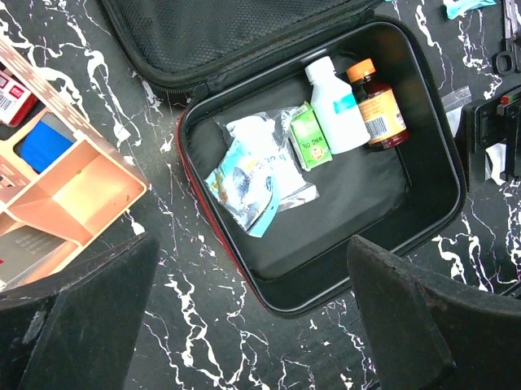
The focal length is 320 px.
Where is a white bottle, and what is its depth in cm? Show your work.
Position in the image: (334, 103)
Opposite edges: (315, 113), (353, 96)
Apparent size = sqrt((353 - 315)^2 + (113 - 96)^2) = 42 px
Real size ≈ 4.2 cm
Distance = focal length * real size / apparent size = 320 * 4.2 / 42 = 32.0 cm
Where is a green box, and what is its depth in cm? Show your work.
Position in the image: (306, 136)
Opposite edges: (292, 143), (321, 130)
Apparent size = sqrt((321 - 292)^2 + (143 - 130)^2) = 32 px
Real size ≈ 3.5 cm
Distance = focal length * real size / apparent size = 320 * 3.5 / 32 = 35.0 cm
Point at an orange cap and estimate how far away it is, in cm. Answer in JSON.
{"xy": [364, 68], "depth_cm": 34.5}
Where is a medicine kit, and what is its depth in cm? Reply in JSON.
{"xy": [238, 56], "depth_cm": 25.8}
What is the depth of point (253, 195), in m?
0.324
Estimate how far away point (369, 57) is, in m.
0.359
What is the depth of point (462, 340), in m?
0.065
